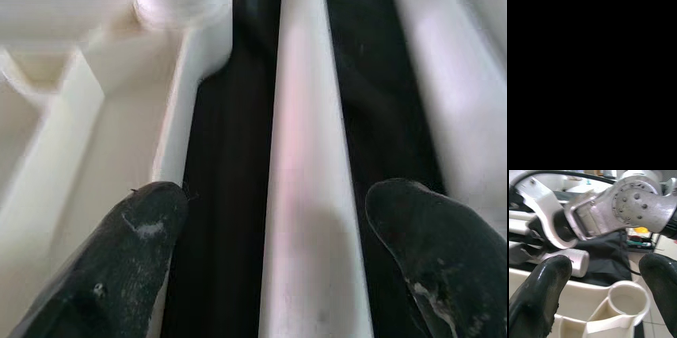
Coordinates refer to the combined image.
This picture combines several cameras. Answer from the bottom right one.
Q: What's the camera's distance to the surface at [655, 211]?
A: 0.147 metres
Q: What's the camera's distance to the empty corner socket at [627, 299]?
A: 0.200 metres
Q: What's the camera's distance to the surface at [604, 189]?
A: 0.163 metres
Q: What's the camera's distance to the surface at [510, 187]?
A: 0.165 metres
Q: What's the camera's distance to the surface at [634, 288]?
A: 0.211 metres
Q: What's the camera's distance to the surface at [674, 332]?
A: 0.067 metres
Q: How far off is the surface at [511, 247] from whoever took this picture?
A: 0.219 metres
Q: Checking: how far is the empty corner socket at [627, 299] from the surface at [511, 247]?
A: 0.191 metres
